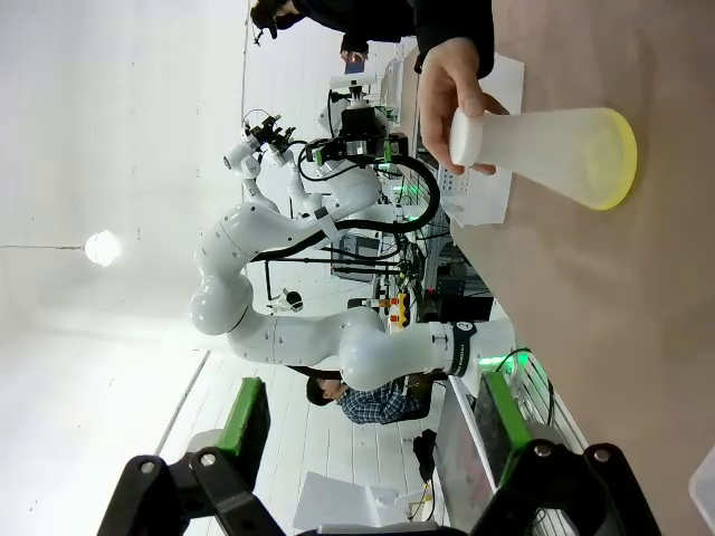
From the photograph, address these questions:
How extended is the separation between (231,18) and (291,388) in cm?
387.5

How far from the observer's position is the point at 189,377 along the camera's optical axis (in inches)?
126.63

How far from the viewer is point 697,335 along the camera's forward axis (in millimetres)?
226

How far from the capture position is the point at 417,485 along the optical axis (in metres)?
2.502

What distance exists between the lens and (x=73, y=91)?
360.5 cm

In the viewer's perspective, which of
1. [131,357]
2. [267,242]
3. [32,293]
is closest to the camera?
[267,242]

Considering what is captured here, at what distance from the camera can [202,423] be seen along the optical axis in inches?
108.28

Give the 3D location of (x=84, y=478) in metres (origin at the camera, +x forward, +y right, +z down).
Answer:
(2.010, -1.839, 1.359)

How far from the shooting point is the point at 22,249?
11.827 feet

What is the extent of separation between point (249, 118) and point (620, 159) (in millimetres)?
4381

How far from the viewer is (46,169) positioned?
12.265 feet

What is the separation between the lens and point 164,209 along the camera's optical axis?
4317 millimetres

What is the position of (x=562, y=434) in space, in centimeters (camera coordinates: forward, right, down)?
(61.9, 36.1, 28.4)

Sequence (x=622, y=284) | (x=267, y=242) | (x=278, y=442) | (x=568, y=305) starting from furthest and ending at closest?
(x=278, y=442) → (x=267, y=242) → (x=568, y=305) → (x=622, y=284)

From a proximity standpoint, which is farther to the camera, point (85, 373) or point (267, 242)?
point (85, 373)

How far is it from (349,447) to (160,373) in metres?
1.784

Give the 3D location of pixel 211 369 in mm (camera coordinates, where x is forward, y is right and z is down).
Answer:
(3389, -1322, 839)

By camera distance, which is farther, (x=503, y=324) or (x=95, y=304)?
(x=95, y=304)

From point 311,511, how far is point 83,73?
5096 millimetres

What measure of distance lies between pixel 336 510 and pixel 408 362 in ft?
1.868

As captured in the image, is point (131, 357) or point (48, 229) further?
point (48, 229)

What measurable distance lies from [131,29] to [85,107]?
1.073 meters

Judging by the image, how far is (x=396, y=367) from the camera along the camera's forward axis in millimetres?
806
